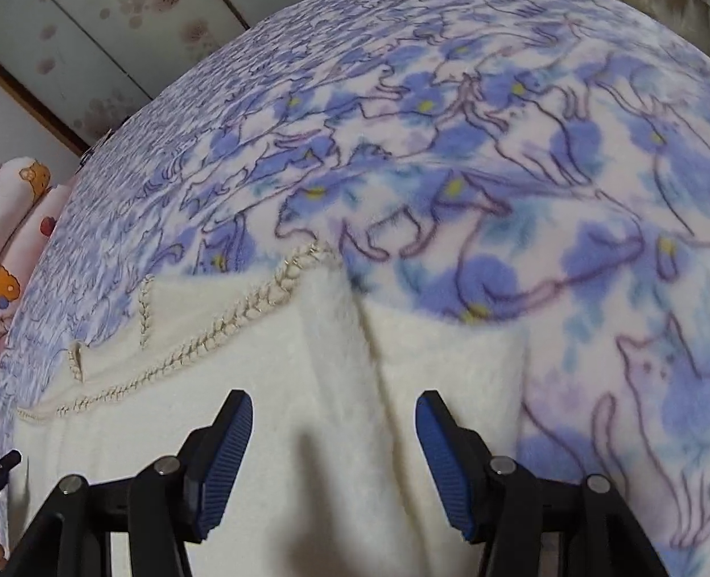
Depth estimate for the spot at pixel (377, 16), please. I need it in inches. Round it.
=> 17
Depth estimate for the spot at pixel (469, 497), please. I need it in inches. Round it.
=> 3
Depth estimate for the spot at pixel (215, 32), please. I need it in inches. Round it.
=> 53
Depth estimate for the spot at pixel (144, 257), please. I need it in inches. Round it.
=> 13
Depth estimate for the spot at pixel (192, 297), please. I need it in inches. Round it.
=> 9
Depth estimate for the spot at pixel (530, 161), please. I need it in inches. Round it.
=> 7
